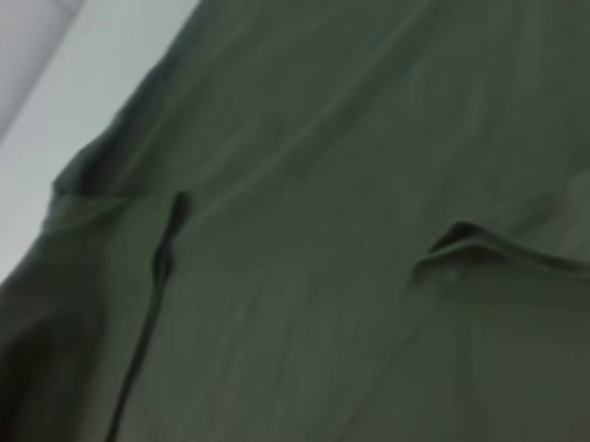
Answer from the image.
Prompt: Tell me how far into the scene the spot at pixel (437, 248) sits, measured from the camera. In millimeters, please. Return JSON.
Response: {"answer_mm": 376}

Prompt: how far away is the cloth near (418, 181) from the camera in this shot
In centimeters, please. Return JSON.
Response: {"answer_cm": 41.3}

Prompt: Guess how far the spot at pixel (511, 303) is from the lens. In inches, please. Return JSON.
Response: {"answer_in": 13.1}

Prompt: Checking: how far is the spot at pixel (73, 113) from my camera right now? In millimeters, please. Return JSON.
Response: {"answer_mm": 870}

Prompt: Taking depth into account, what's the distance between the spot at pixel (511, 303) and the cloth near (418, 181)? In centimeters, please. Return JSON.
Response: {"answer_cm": 9.6}

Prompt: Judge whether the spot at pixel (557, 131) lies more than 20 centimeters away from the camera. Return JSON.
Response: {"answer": true}

